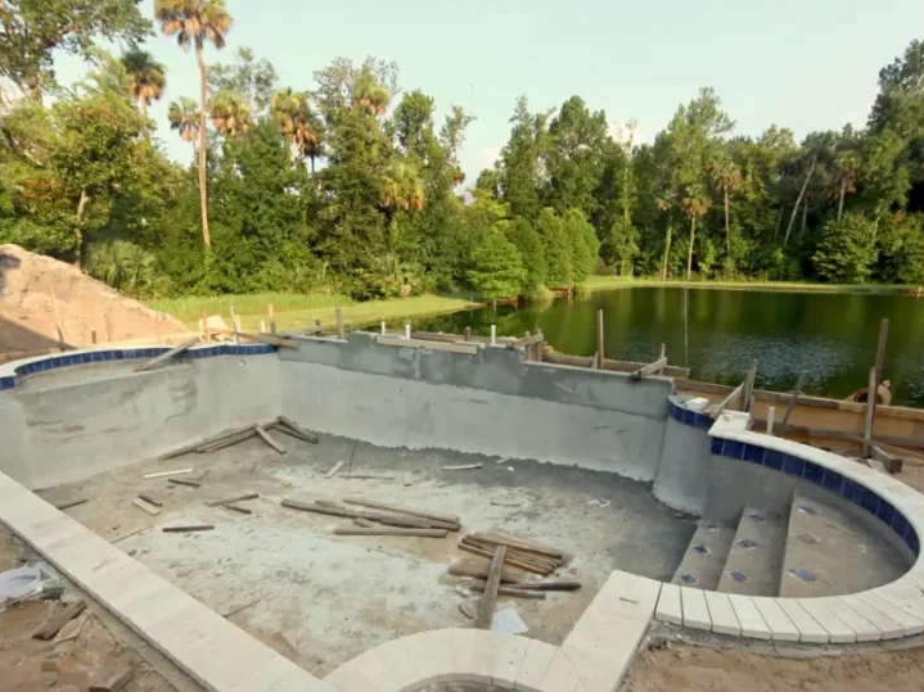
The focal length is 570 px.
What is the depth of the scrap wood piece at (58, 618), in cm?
368.0
